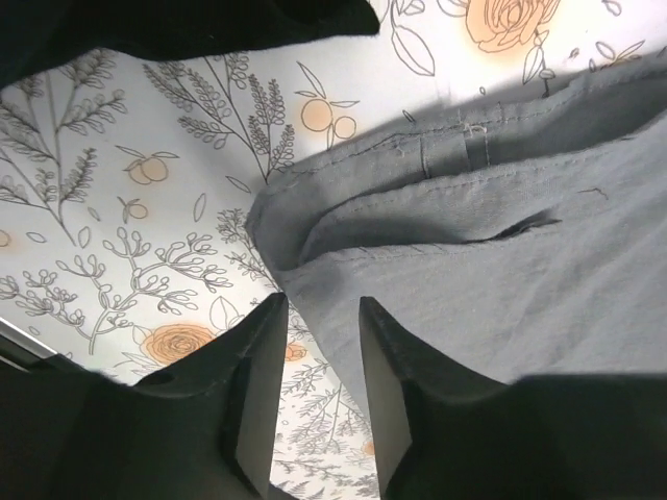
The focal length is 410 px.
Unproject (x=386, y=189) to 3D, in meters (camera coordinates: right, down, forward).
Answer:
(0.023, -0.025, 0.155)

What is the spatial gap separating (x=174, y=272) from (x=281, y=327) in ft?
0.210

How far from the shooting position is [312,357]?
0.238 metres

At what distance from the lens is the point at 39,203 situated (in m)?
0.146

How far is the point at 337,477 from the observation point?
38.3 cm

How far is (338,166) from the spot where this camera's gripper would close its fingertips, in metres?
0.050

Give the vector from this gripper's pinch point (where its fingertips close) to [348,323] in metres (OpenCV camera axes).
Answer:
(0.012, 0.012, 0.029)

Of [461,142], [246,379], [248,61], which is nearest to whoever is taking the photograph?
[246,379]

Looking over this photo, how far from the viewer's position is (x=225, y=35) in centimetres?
10.4

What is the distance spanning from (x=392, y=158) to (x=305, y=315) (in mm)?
71

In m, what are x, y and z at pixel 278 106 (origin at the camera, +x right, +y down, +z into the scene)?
(-0.015, -0.048, 0.134)

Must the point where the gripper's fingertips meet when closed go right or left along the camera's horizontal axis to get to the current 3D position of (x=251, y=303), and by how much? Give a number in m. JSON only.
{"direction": "left", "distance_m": 0.034}

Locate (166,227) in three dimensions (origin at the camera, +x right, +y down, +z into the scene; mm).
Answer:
(-63, -10, 161)

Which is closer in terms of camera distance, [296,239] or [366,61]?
[366,61]

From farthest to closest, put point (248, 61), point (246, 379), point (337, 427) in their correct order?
point (337, 427)
point (248, 61)
point (246, 379)

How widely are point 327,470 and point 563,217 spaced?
0.999 ft

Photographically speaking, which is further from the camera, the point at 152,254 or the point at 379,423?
the point at 152,254

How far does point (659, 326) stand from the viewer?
262 mm

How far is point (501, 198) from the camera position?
15.1 centimetres

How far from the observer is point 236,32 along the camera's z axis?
0.103 m

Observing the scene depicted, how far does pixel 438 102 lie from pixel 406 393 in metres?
0.107

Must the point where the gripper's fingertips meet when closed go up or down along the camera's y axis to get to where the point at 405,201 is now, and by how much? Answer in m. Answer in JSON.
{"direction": "up", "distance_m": 0.038}

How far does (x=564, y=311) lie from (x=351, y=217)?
14.9 centimetres

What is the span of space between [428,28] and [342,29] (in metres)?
0.035

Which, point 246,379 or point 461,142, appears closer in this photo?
point 246,379

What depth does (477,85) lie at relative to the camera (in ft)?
0.452

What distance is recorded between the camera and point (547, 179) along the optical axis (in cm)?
14.5
